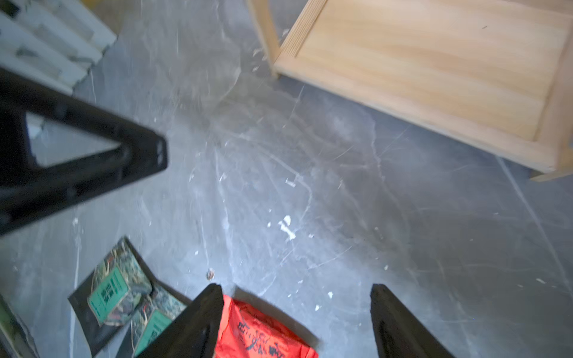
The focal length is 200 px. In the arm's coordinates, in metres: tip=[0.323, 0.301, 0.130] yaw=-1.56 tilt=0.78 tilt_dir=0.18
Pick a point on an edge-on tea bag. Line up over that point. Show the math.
Edge-on tea bag: pixel (104, 301)
Spot straight below the gripper: (312, 268)
Gap right in the image ≈ -0.243 m
Gap up in the image ≈ -0.037 m
Image right, in the arm's axes = (cos(yaw), sin(yaw)) = (cos(-1.56), sin(-1.56)) = (0.011, -1.000)
Image up, in the arm's axes = (-sin(yaw), cos(yaw)) = (1.000, 0.011)
Move = gap right × image right + gap up × image up = -0.243 × (0.011, -1.000) + (-0.037) × (1.000, 0.011) = (-0.040, 0.243) m
Goal = tip + move = (0.323, 0.301) + (-0.040, 0.243) = (0.283, 0.544) m
Length of the move = √((-0.040)² + 0.243²) = 0.246 m
Lined up already (within 0.02 m)? 0.246 ≥ 0.02, so no
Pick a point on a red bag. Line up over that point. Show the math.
Red bag: pixel (253, 336)
Spot straight below the gripper: (312, 268)
Gap right in the image ≈ -0.055 m
Gap up in the image ≈ -0.053 m
Image right, in the arm's axes = (cos(yaw), sin(yaw)) = (cos(-1.56), sin(-1.56)) = (0.011, -1.000)
Image up, in the arm's axes = (-sin(yaw), cos(yaw)) = (1.000, 0.011)
Move = gap right × image right + gap up × image up = -0.055 × (0.011, -1.000) + (-0.053) × (1.000, 0.011) = (-0.054, 0.054) m
Goal = tip + move = (0.323, 0.301) + (-0.054, 0.054) = (0.269, 0.355) m
Length of the move = √((-0.054)² + 0.054²) = 0.076 m
Lined up already (within 0.02 m)? 0.076 ≥ 0.02, so no
